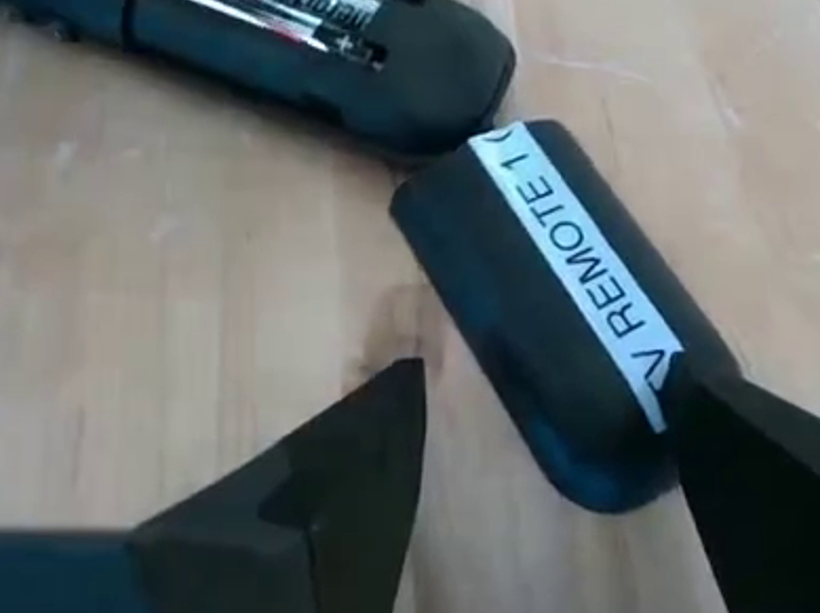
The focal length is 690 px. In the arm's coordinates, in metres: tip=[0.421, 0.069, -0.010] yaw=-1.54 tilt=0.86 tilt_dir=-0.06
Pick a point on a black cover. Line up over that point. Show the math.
Black cover: at (544, 317)
Going straight down, the gripper lands at: (553, 391)
Offset right in the image ≈ -0.002 m
Offset up in the image ≈ 0.010 m
Image right, in the arm's axes = (cos(yaw), sin(yaw)) = (cos(-1.54), sin(-1.54)) = (0.031, -1.000)
Image up, in the arm's axes = (-sin(yaw), cos(yaw)) = (1.000, 0.031)
Move = offset right · image right + offset up · image up = -0.002 · (0.031, -1.000) + 0.010 · (1.000, 0.031) = (0.010, 0.002) m
New position = tip + move = (0.421, 0.069) + (0.010, 0.002) = (0.431, 0.071) m
Length of the move = √(0.010² + 0.002²) = 0.010 m
Lined up before moving (within 0.02 m)? 0.010 < 0.02, so yes
